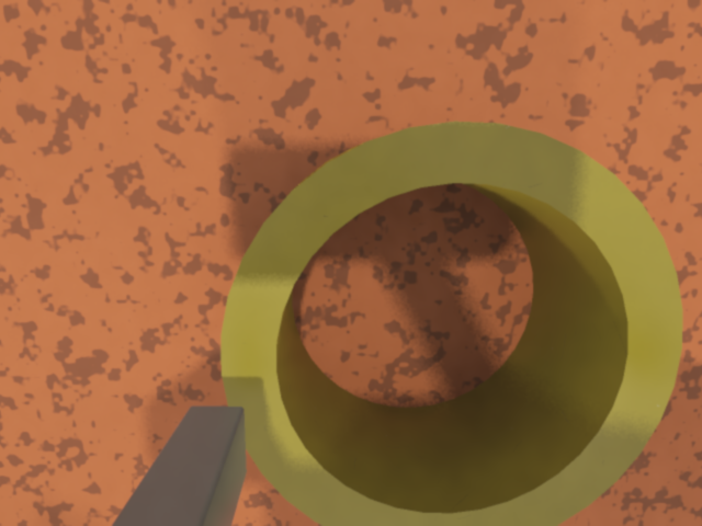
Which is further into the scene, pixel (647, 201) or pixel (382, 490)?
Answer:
Pixel (647, 201) is farther.
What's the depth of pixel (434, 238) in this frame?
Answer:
Maybe 146 millimetres.
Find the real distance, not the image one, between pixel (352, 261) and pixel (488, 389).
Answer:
They're about 60 millimetres apart.
